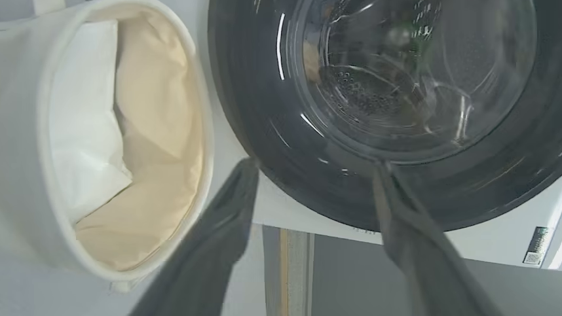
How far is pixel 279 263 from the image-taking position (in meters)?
1.487

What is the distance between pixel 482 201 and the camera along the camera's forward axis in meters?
0.390

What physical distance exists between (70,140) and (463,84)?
1.684 feet

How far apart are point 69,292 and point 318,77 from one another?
20.94 inches

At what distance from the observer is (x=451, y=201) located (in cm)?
41.0

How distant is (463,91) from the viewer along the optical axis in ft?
1.272

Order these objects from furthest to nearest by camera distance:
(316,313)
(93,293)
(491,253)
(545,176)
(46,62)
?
(316,313) → (93,293) → (491,253) → (545,176) → (46,62)

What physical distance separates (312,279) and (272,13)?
170.2cm

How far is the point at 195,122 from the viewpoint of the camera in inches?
19.81

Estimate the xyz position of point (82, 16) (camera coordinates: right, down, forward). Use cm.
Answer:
(-16.7, -12.0, 28.2)

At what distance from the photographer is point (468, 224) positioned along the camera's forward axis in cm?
40.8

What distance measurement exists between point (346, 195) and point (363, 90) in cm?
15.1

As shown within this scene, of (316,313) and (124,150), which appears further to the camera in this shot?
(316,313)

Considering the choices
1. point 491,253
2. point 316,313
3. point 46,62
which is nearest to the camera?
point 46,62

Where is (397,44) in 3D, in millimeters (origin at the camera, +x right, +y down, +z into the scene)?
(156, -153, 409)

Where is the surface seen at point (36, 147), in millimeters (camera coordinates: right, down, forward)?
(-186, -8, 267)

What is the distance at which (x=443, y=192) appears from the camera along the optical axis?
41.7 centimetres

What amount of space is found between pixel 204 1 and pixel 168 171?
258 mm

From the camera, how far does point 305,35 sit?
0.443 meters

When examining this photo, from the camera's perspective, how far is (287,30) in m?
0.430

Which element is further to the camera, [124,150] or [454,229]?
[124,150]

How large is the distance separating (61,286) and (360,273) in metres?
1.453
